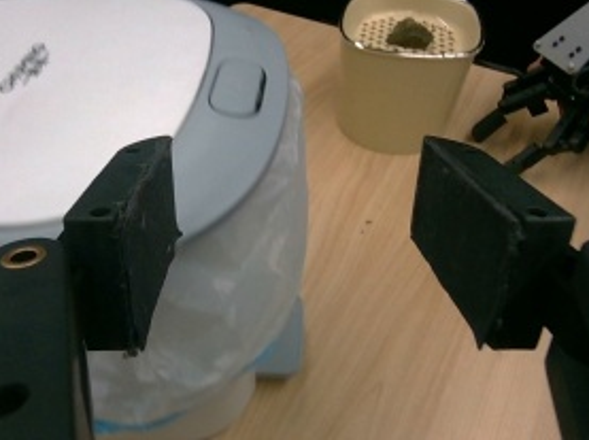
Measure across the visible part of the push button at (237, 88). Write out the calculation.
Actual size ~ 2.2 cm
Opposite edges: (213, 82), (262, 94)
Apparent size = sqrt((262 - 213)**2 + (94 - 82)**2) = 50 px
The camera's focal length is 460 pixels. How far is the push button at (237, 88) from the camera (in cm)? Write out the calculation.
Depth = focal length * actual size / apparent size = 460 * 2.2 / 50 = 20.2 cm
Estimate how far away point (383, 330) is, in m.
0.38
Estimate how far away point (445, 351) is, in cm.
36.6
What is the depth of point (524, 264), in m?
0.07
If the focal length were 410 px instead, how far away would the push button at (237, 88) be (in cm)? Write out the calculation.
Depth = focal length * actual size / apparent size = 410 * 2.2 / 50 = 18.0 cm
